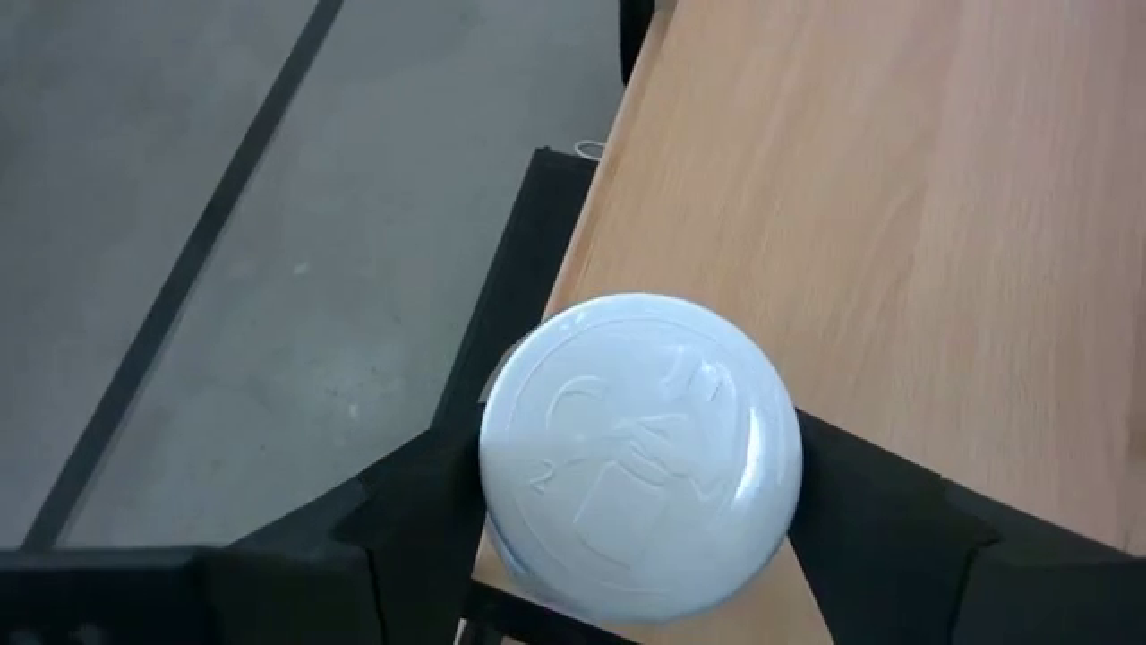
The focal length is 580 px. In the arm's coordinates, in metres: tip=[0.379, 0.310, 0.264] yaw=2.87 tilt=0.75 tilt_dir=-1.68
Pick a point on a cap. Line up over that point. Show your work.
Cap: at (641, 459)
Where the gripper would land: (631, 429)
Error right in the picture: about 0.003 m
Error up in the picture: about -0.010 m
Picture right, in the arm's axes = (cos(yaw), sin(yaw)) = (cos(2.87), sin(2.87)) = (-0.963, 0.268)
Picture up, in the arm's axes = (-sin(yaw), cos(yaw)) = (-0.268, -0.963)
Move = error right * picture right + error up * picture up = 0.003 * (-0.963, 0.268) + (-0.010) * (-0.268, -0.963) = (0.000, 0.010) m
New position = tip + move = (0.379, 0.310) + (0.000, 0.010) = (0.379, 0.320) m
Distance to move = sqrt(0.000^2 + 0.010^2) = 0.010 m
Lined up to begin with (within 0.02 m)? 0.010 < 0.02, so yes
